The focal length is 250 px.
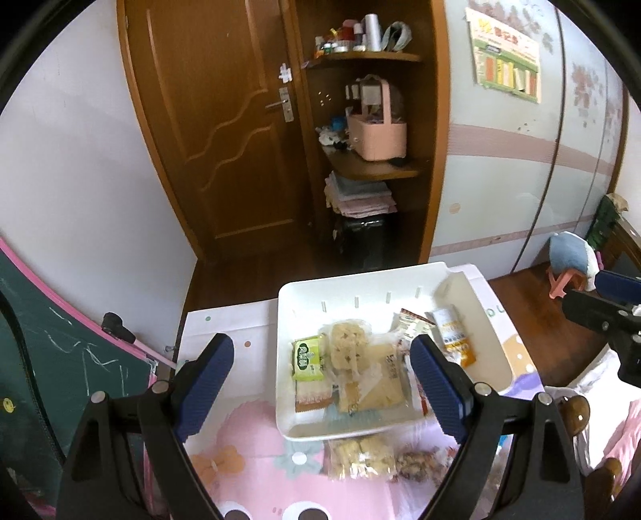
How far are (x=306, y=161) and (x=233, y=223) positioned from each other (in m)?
0.59

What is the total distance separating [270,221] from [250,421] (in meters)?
1.31

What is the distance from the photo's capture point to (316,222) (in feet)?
5.00

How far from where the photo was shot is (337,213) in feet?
3.73

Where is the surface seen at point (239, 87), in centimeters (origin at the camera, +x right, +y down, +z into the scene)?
(-38.7, -90.1, 91.3)

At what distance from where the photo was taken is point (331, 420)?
307mm

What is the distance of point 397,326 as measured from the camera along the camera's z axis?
1.324 ft

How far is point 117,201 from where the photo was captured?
78.2cm

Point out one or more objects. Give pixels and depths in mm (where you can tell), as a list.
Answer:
- pink basket (377, 136): 759 mm
- clear cracker pack (347, 348)
- orange-and-white oat bar (453, 336): 356 mm
- chalkboard (60, 360)
- white tray (361, 296): 426 mm
- biscuit bag (361, 456): 245 mm

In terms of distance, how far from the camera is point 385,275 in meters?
0.40

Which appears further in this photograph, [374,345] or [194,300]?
[194,300]

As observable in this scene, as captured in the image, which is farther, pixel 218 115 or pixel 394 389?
pixel 218 115

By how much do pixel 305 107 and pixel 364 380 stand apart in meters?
1.21

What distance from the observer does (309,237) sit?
160.8cm

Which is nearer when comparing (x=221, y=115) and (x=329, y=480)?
(x=329, y=480)

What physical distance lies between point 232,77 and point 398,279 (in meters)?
1.20

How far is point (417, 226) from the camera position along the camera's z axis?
91.1 cm

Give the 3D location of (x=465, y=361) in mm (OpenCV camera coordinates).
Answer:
(233, 142, 321)
